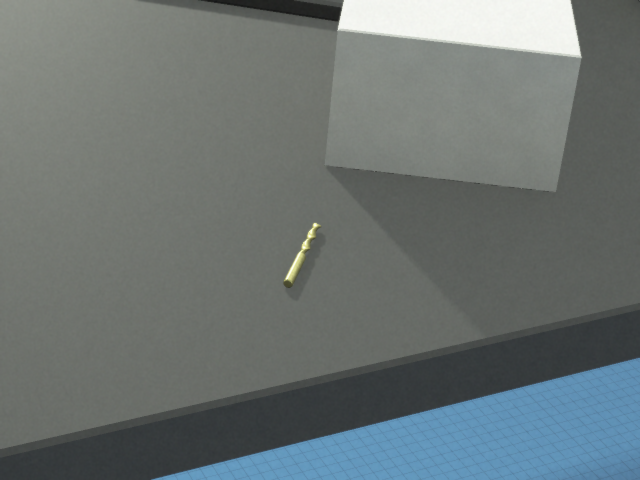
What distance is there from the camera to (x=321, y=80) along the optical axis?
76.8 cm

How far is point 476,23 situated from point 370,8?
0.166 ft

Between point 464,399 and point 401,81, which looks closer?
point 464,399

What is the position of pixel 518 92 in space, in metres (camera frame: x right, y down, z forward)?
(0.091, -0.068, 0.652)

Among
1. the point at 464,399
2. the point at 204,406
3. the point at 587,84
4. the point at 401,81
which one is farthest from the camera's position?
the point at 587,84

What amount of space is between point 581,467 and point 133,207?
149.5 cm

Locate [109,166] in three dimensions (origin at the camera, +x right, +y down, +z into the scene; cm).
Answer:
(-9.8, -3.4, 66.1)

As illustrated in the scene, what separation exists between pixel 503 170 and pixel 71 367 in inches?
9.72

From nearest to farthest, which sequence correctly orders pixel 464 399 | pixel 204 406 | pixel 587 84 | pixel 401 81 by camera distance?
pixel 204 406
pixel 464 399
pixel 401 81
pixel 587 84

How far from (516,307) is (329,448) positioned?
1444 millimetres

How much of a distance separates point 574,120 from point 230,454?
0.315 m

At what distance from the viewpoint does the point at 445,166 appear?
674 mm

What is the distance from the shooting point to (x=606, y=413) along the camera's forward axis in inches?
83.88

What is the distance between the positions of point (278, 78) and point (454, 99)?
0.140 metres

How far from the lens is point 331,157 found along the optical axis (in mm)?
677

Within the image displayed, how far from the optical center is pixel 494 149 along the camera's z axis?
0.667 m

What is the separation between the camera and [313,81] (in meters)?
0.766

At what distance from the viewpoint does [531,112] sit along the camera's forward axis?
2.152 ft

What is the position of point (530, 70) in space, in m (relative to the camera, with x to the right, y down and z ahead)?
(0.096, -0.077, 0.646)

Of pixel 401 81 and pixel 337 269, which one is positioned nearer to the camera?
pixel 337 269

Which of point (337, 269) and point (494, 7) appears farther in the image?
point (494, 7)

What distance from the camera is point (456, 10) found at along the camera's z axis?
2.222ft

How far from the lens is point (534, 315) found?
58.0cm
